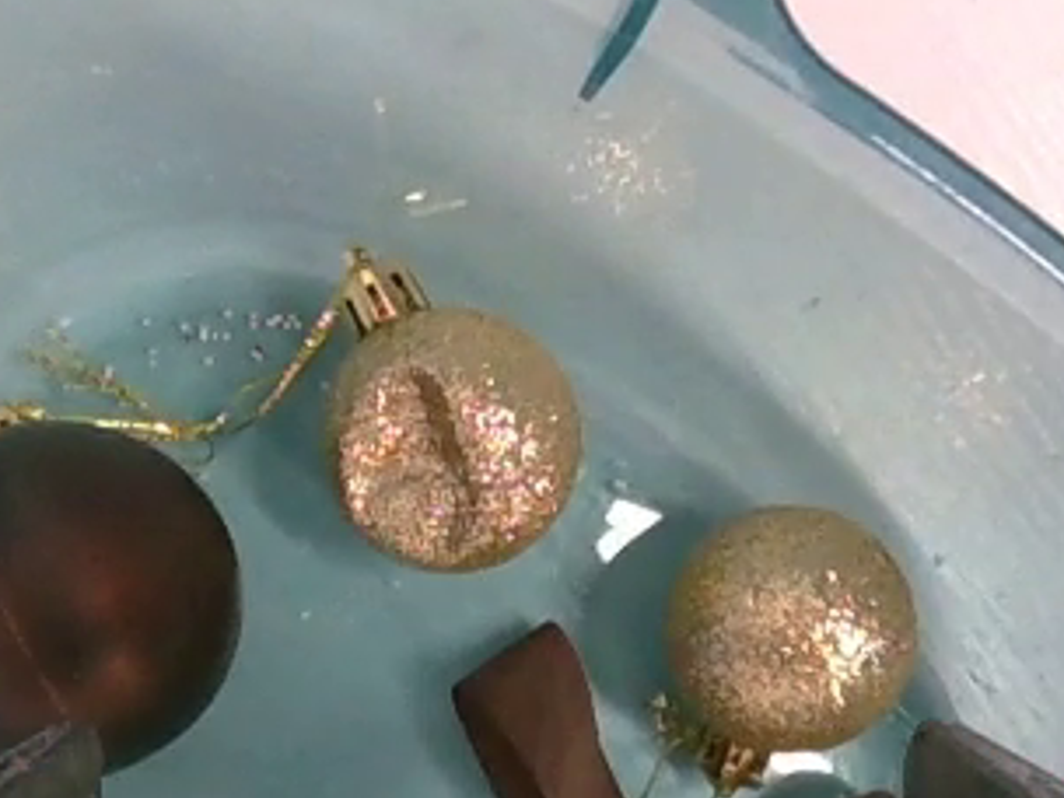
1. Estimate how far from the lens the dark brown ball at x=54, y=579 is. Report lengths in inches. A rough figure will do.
Somewhere near 6in.
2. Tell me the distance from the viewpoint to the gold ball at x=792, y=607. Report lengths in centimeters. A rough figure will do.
It's about 20cm away.
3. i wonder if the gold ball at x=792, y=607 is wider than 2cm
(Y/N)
Y
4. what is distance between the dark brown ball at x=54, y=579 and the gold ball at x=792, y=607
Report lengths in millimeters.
101mm or so.
